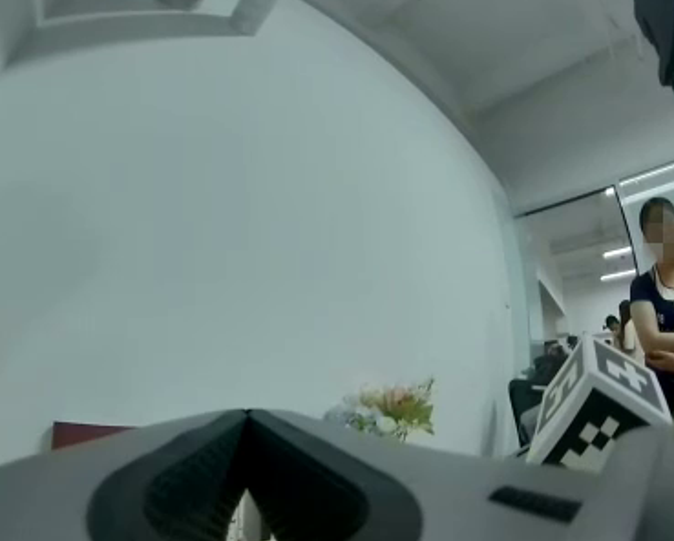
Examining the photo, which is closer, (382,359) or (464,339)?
(382,359)

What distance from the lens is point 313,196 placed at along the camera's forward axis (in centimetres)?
64.6

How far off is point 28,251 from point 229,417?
42.5 centimetres

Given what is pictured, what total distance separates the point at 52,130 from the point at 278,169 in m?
0.461

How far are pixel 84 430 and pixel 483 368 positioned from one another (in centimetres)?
137.6

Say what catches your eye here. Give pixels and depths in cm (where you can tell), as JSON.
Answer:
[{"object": "flowers", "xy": [391, 406], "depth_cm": 57.2}, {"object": "person", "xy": [671, 315]}]

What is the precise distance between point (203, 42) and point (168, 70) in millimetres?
163

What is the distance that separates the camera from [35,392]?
0.679ft

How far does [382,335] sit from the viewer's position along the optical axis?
722mm

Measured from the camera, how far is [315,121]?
721 mm

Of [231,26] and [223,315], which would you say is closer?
[223,315]

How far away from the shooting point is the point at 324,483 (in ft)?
0.222

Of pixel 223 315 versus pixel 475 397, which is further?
pixel 475 397

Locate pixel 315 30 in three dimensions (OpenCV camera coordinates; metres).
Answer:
(-0.017, -0.916, 0.885)

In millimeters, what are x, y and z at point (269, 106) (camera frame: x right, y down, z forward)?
(-145, -410, 618)

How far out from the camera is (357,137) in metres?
0.837

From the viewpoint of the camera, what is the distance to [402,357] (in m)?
0.768

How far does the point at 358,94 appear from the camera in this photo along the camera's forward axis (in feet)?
3.054
